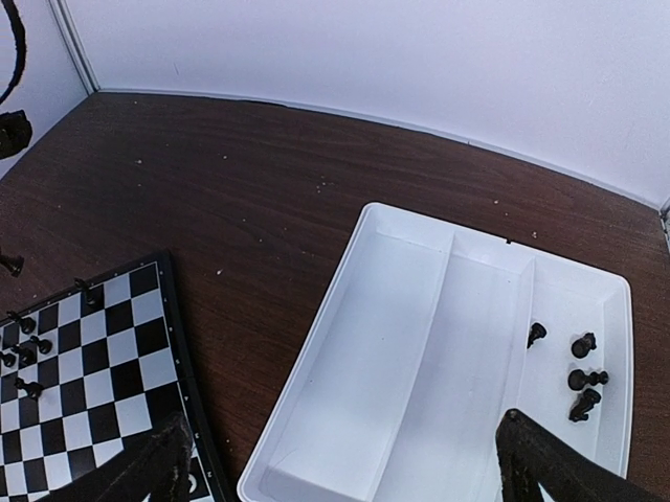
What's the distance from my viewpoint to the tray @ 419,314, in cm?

around 29.9 centimeters

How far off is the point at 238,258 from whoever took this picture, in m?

around 0.343 meters

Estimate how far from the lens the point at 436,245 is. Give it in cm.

around 33.4 centimeters

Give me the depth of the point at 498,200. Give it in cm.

around 38.3 centimeters

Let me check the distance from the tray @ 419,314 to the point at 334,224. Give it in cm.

around 12.9 centimeters

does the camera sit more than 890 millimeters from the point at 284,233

nope

